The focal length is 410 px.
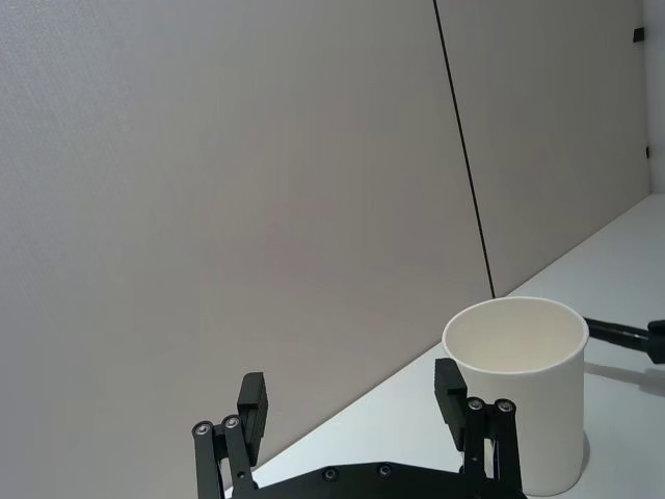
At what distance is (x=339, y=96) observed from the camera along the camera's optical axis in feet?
1.19

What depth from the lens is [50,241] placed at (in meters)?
0.26

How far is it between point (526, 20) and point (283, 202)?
1.224 ft

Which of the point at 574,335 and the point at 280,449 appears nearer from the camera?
the point at 574,335

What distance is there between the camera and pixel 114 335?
0.29 metres

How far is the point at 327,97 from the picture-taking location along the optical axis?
0.36m

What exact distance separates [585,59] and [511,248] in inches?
10.83

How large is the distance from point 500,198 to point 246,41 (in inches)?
13.05

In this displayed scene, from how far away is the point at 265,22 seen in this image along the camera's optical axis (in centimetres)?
32.1

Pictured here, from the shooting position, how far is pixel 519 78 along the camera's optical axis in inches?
18.85

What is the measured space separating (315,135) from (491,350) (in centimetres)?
22.4

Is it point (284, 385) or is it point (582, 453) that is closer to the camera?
point (582, 453)

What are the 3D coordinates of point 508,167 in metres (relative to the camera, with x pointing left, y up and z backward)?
(-0.208, 0.091, -0.487)

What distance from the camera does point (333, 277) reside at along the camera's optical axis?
378 mm

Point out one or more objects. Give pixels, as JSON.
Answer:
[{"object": "pen holder", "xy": [516, 406]}]

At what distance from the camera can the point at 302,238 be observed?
0.36 metres

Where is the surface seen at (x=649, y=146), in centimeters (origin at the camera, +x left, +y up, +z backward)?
(-49.7, 15.4, -63.8)
